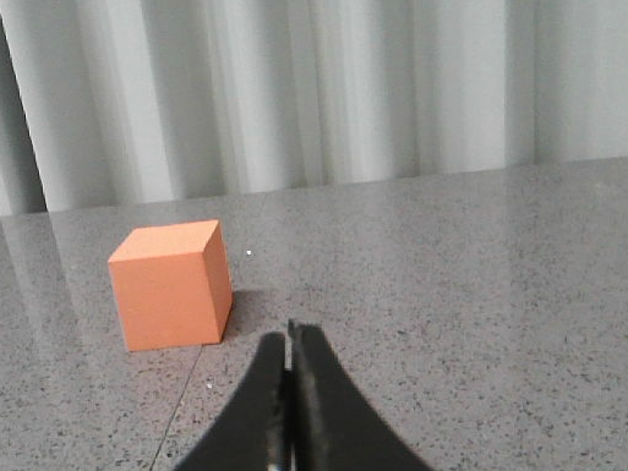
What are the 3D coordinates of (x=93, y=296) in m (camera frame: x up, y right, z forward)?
(-0.048, -0.172, 0.467)

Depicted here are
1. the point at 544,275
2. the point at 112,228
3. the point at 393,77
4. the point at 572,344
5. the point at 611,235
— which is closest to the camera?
the point at 572,344

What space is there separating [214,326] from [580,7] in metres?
0.530

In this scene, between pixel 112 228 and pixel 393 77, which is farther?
pixel 393 77

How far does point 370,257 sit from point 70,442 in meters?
0.263

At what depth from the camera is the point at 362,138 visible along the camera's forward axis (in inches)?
27.90

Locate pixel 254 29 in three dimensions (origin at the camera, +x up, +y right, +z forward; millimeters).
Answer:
(228, -66, 657)

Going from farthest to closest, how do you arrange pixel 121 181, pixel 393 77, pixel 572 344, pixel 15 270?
pixel 121 181
pixel 393 77
pixel 15 270
pixel 572 344

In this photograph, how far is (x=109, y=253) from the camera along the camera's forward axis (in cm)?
56.1

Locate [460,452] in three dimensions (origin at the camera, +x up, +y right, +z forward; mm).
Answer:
(-92, 63, 268)

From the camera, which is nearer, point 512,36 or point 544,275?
point 544,275

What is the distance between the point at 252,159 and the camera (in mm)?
720

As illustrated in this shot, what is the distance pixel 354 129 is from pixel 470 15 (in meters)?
0.174

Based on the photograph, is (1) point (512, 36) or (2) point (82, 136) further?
(2) point (82, 136)

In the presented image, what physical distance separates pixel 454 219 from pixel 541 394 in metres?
0.266

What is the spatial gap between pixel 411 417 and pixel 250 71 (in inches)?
19.10

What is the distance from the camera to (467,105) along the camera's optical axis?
0.697 meters

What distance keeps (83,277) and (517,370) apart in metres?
0.355

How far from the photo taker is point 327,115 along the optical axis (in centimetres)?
71.7

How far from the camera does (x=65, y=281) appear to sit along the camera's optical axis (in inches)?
19.81

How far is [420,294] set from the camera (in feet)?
1.359

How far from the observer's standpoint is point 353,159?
0.725 metres

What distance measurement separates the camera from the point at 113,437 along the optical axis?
0.299 m
